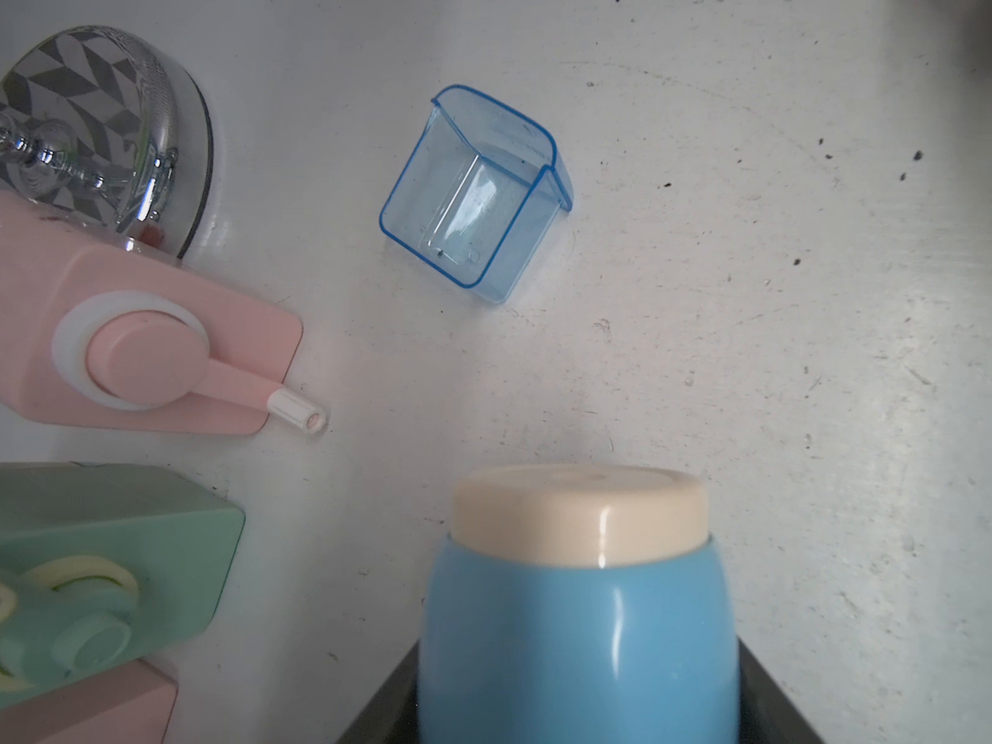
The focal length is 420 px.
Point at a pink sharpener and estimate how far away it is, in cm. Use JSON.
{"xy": [85, 332], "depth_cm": 11.9}
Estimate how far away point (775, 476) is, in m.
0.144
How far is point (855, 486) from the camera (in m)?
0.138
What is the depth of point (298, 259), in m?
0.200
